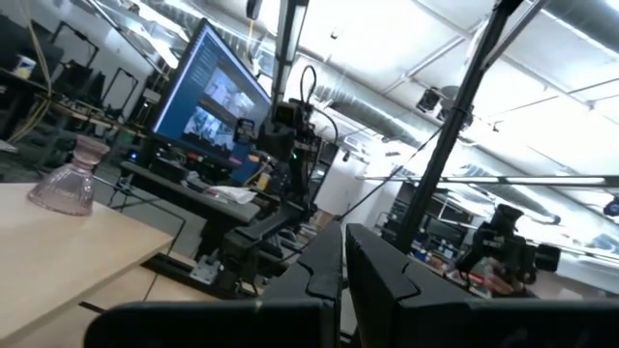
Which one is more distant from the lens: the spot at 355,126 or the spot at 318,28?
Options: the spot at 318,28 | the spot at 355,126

the spot at 355,126

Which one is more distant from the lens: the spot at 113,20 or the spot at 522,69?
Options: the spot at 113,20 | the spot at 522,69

the spot at 113,20

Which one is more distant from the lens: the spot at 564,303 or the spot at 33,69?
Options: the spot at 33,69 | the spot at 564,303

the spot at 33,69

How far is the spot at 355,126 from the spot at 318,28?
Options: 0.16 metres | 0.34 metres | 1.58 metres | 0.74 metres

1.58 metres

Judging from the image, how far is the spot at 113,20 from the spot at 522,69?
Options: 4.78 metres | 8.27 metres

4.78 metres

